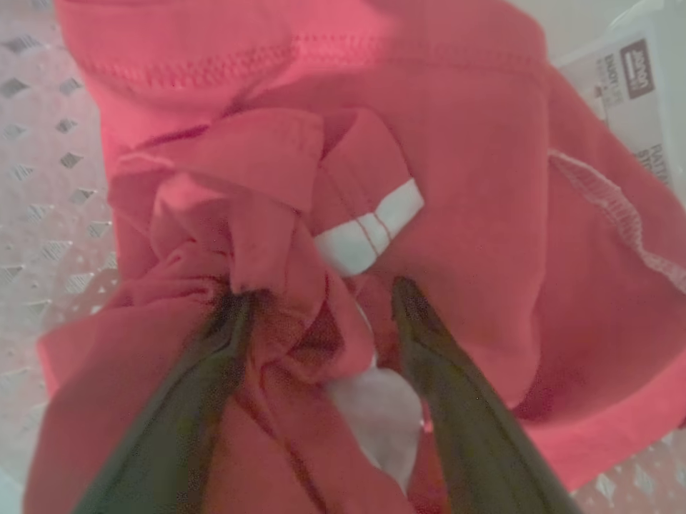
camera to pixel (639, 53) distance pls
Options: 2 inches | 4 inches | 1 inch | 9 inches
4 inches
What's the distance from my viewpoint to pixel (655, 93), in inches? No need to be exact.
4 inches
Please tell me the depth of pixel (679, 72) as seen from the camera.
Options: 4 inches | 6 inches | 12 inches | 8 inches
4 inches
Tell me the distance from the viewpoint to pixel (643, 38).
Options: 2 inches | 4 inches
4 inches
